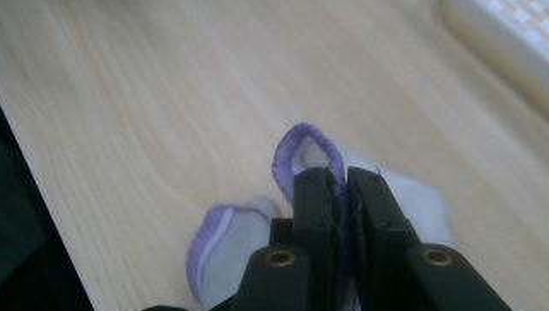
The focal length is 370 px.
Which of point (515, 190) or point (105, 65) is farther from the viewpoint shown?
point (105, 65)

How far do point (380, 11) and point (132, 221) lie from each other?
19.6 centimetres

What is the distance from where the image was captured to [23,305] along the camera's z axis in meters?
0.235

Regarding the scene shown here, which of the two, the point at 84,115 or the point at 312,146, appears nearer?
the point at 312,146

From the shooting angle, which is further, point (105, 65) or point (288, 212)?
point (105, 65)

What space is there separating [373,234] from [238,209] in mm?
103

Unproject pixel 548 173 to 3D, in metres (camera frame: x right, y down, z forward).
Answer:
(0.151, 0.010, 0.193)

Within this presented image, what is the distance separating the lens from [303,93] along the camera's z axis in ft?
0.682

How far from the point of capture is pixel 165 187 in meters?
0.179

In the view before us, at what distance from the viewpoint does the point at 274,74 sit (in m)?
0.213

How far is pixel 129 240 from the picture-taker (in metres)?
0.167

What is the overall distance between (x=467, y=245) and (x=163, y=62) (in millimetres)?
186

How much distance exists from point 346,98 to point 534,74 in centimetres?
11.2

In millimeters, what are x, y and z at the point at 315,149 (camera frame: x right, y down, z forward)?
(17, -2, 152)

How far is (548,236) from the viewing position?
0.579ft

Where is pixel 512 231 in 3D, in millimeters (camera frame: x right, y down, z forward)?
(120, 38, 177)

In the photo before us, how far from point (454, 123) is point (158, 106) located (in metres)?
0.162

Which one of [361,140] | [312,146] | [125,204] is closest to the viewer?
[312,146]

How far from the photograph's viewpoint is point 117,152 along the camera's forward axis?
0.609ft

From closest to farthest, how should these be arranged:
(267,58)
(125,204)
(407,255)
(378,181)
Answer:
(407,255)
(378,181)
(125,204)
(267,58)

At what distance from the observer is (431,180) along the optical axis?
187mm

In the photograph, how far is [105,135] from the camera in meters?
0.189

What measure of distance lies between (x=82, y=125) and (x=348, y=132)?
0.134 m
